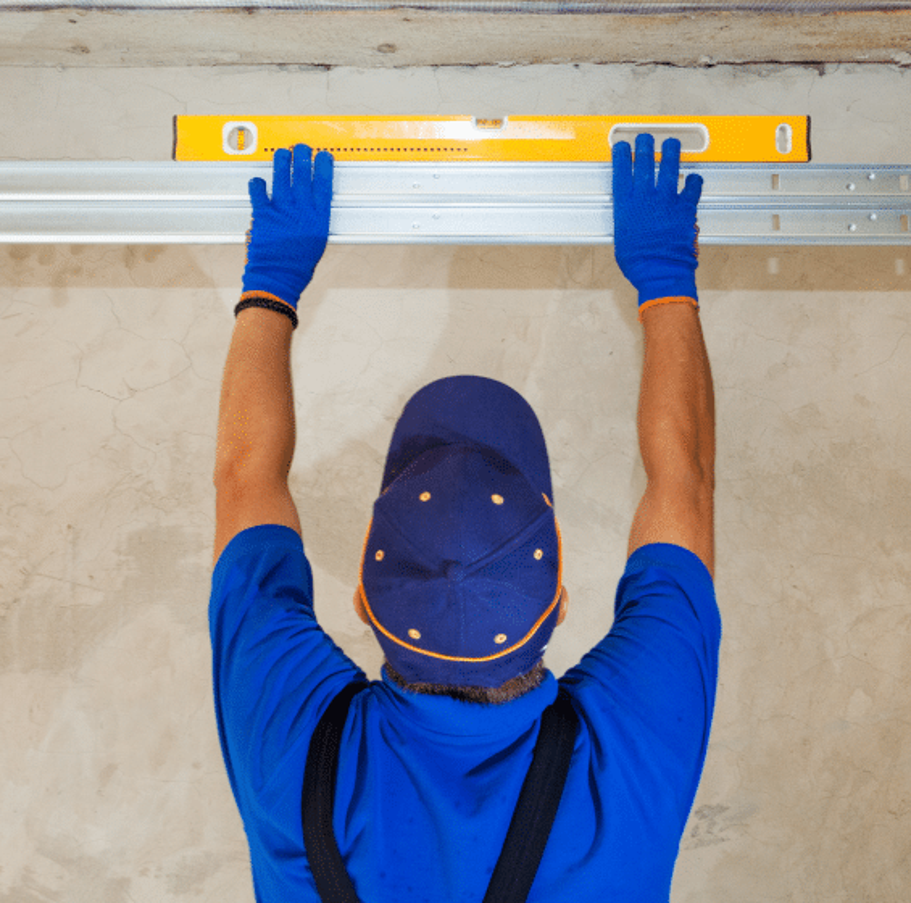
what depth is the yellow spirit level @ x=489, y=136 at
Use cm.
approx. 113.0 cm
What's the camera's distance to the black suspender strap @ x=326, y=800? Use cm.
approx. 83.7 cm
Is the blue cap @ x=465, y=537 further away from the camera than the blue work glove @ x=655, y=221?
no
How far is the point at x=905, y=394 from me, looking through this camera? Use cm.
approx. 155.9 cm
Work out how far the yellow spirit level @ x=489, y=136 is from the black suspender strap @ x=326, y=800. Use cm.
approx. 78.7 cm
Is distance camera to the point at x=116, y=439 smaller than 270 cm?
yes
